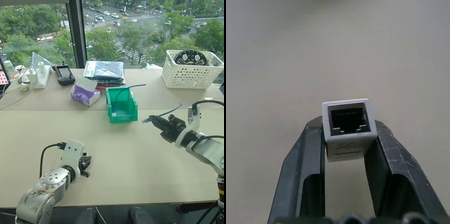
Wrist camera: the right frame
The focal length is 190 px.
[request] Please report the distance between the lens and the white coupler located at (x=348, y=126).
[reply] approx. 8.2 centimeters
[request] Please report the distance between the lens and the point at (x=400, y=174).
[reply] approx. 6.1 centimeters
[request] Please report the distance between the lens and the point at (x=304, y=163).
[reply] approx. 6.3 centimeters
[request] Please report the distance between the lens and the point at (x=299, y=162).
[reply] approx. 6.3 centimeters
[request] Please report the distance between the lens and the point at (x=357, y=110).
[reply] approx. 8.0 centimeters
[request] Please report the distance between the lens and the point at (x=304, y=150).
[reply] approx. 6.7 centimeters
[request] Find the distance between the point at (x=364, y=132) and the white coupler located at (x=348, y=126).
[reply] approx. 1.1 centimeters
